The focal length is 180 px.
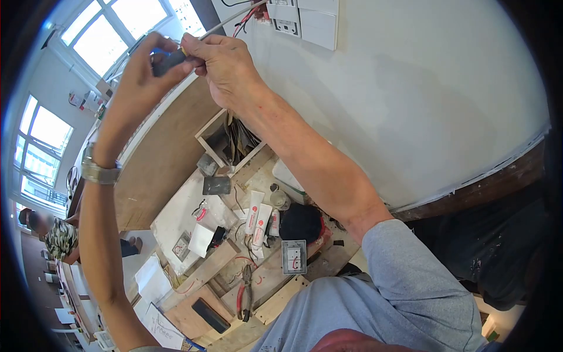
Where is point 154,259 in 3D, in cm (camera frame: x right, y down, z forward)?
(-64.6, 42.8, 66.6)

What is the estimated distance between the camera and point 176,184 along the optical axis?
29.11 inches

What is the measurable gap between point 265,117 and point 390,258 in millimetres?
241

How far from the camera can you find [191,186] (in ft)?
2.347

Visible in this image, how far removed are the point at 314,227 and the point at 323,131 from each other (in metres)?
0.324

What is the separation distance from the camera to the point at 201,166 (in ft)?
2.463

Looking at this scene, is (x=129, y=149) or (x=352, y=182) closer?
(x=352, y=182)

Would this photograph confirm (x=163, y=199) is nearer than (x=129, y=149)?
No

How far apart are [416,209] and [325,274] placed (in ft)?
1.287

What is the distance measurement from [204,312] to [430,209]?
87.2cm

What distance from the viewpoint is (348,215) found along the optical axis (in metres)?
0.269

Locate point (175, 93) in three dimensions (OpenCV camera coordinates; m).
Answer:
(-0.383, -0.292, 0.517)

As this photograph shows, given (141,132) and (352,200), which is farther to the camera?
(141,132)

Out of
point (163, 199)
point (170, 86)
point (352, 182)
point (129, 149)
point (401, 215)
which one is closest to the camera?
point (170, 86)

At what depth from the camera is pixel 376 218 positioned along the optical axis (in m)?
0.246

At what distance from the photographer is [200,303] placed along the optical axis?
51.5cm

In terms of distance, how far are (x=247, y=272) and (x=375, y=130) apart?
1.932 feet

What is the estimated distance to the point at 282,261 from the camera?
1.816 ft

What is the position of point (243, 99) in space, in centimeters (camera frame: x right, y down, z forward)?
(-4.8, -9.3, 20.6)

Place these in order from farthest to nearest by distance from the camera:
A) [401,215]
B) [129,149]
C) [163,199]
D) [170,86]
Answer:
[163,199]
[401,215]
[129,149]
[170,86]

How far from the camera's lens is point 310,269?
0.586 metres

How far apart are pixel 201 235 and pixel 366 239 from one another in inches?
22.59

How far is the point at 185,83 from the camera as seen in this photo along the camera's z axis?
20.56 inches
